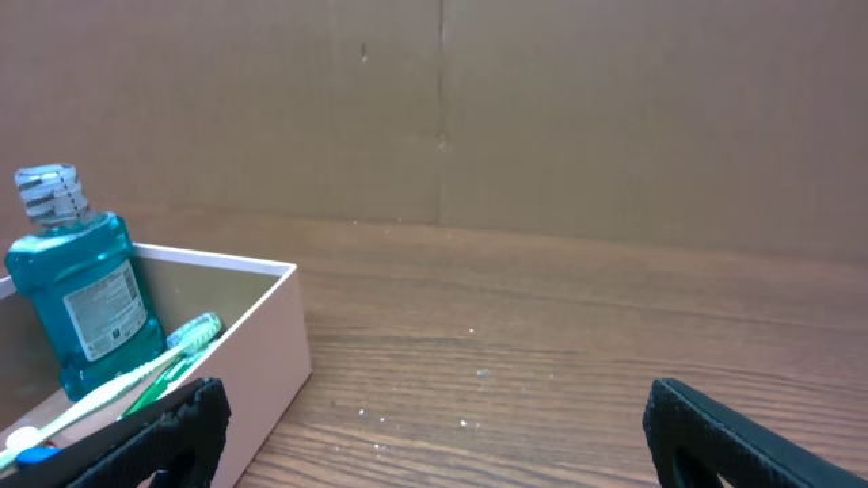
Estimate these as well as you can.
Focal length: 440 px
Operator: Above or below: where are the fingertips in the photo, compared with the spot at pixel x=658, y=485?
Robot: In the photo, the fingertips are above the spot at pixel x=658, y=485.
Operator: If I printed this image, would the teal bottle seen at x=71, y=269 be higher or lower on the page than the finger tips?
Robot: The teal bottle seen at x=71, y=269 is higher in the image.
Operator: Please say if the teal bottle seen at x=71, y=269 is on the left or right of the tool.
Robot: To line up with the teal bottle seen at x=71, y=269, the gripper must shift left.
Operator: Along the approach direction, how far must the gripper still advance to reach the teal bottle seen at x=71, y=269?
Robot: Counting only the direction the gripper points, the teal bottle seen at x=71, y=269 is ahead of the jaw tips by 18.2 cm.
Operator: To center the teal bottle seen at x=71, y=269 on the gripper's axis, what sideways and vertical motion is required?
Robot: To line the gripper up with the teal bottle seen at x=71, y=269 in its own frame, it should move 24.0 cm to the left and 6.5 cm down.
